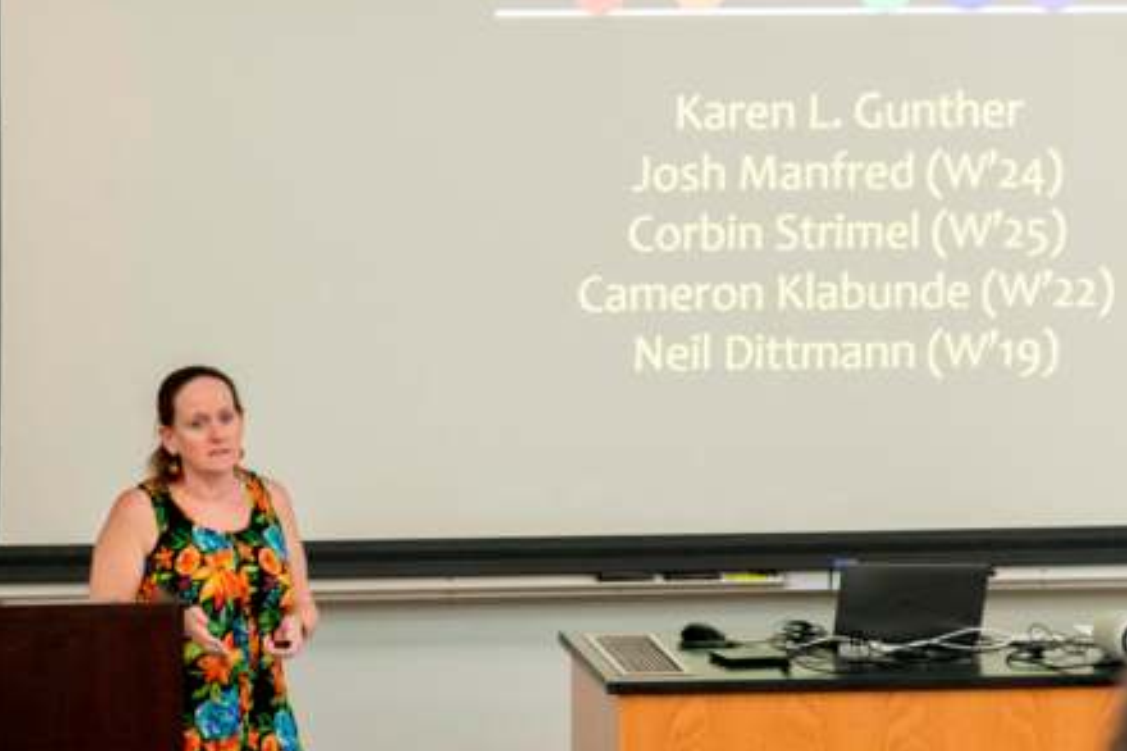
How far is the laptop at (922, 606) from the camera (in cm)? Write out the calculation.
Edges: (834, 610), (984, 612)
Real size ≈ 30.4 cm
Size in pixels = √((984 − 834)² + (612 − 610)²) = 150 px
Focal length ≈ 4490 px
Depth = focal length × real size ÷ size in pixels = 4490 × 30.4 ÷ 150 = 910.0 cm
